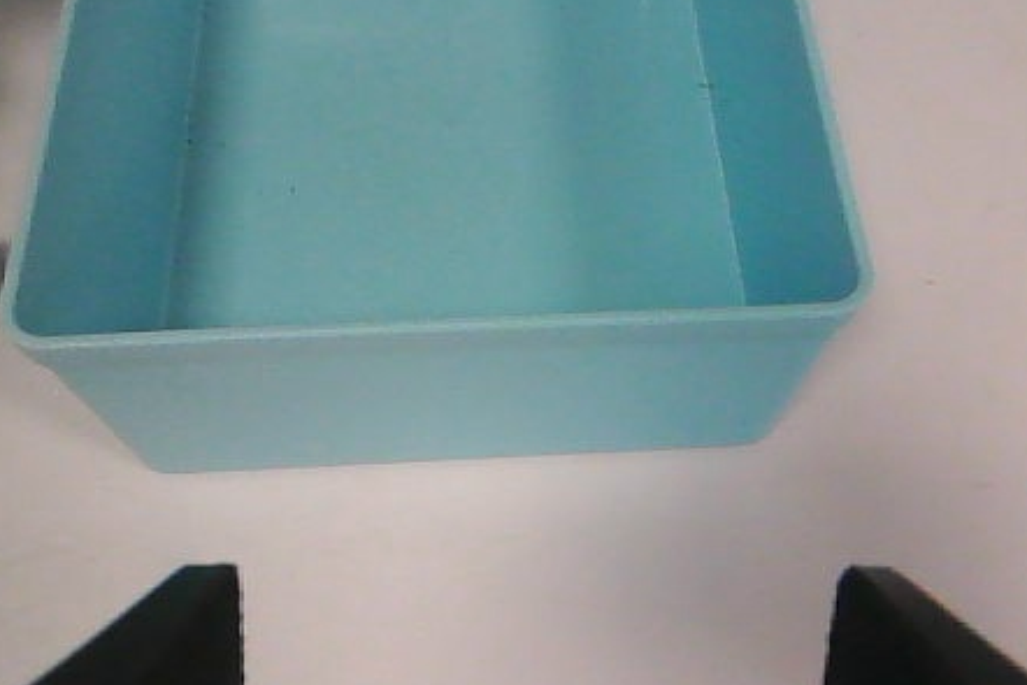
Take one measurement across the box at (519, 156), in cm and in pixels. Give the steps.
True size ~ 23.4 cm
Edge pixels: (42, 156), (837, 156)
Size in the image = 837 - 42 = 795 px
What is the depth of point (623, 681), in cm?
36.8
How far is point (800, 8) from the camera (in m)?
0.36
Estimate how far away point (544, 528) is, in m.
0.39
